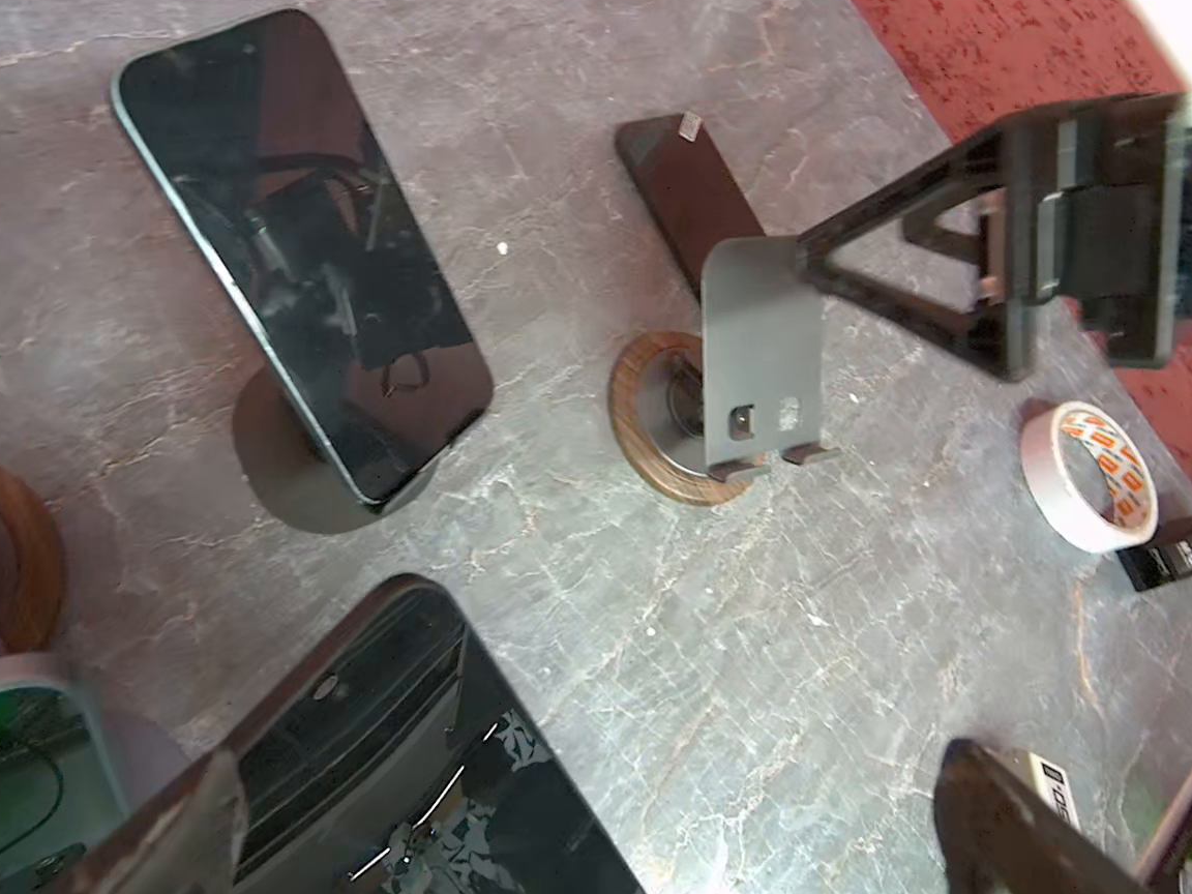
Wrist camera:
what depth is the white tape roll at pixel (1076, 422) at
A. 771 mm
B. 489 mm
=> B. 489 mm
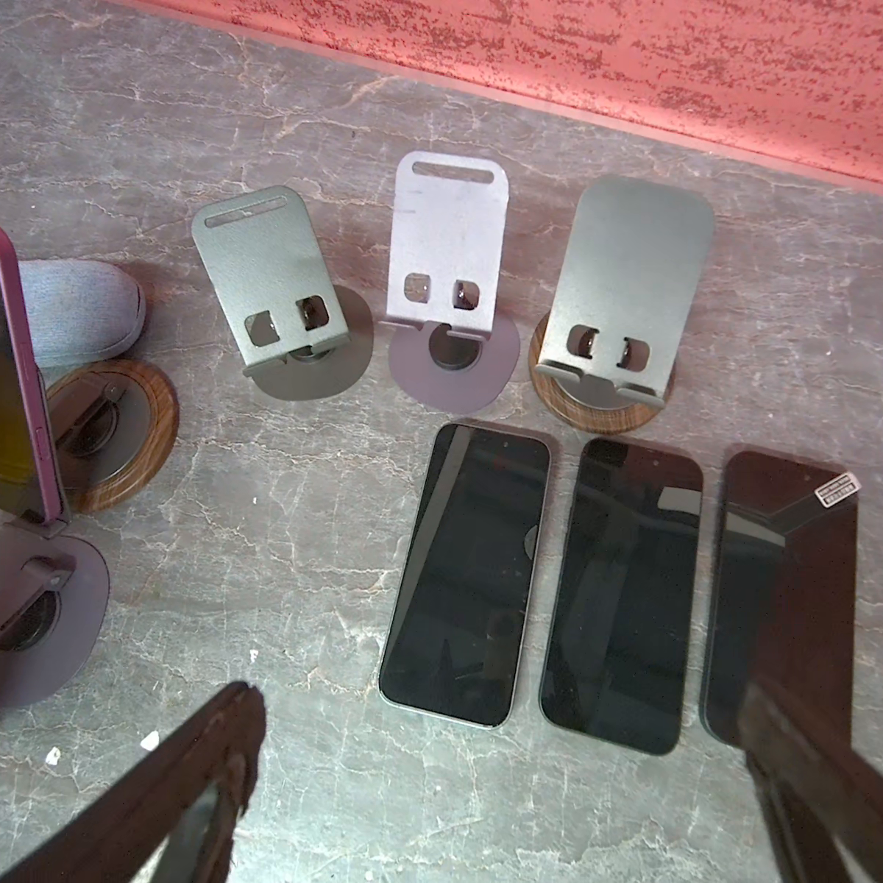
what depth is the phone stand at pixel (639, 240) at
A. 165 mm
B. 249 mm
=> B. 249 mm
